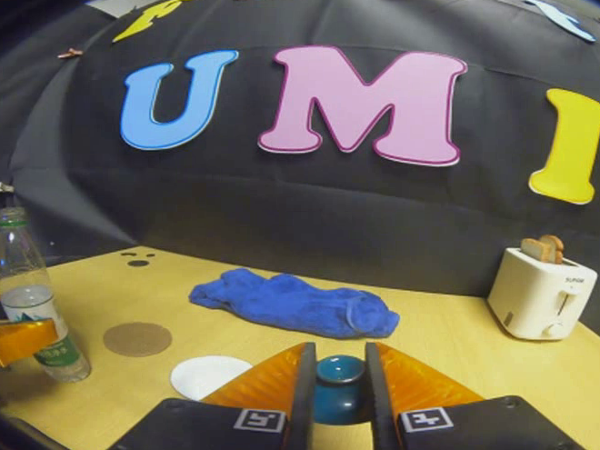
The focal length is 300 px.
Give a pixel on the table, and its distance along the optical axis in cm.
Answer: (x=483, y=361), 32.5 centimeters
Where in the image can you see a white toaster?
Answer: (x=542, y=297)
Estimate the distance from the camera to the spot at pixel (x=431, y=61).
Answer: 49.6 centimeters
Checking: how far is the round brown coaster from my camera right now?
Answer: 35.5 centimeters
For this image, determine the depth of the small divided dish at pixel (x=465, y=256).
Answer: Small divided dish not visible
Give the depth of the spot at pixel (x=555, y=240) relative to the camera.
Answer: 42.2 centimeters
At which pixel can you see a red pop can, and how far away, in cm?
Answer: Can't see any red pop can
